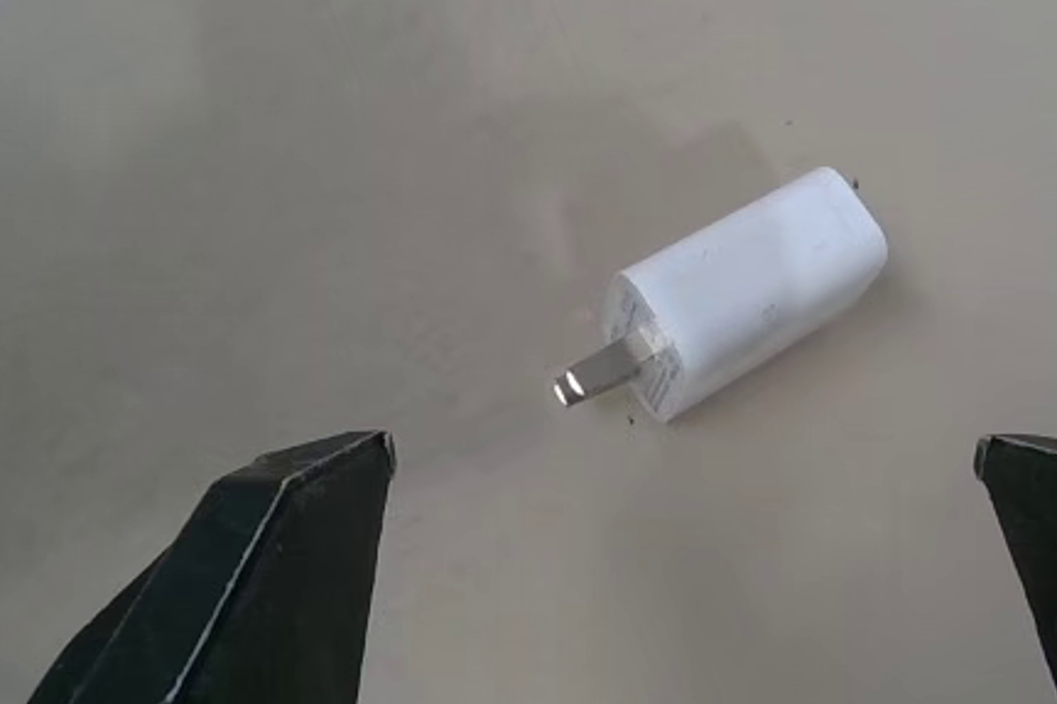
The estimated length of the small white boxy charger located at [724, 300] is 7.1 cm.
The real-world width of the small white boxy charger located at [724, 300] is close to 2.8 cm.
In camera coordinates, the small white boxy charger located at [724, 300] has a depth of 17.2 cm.
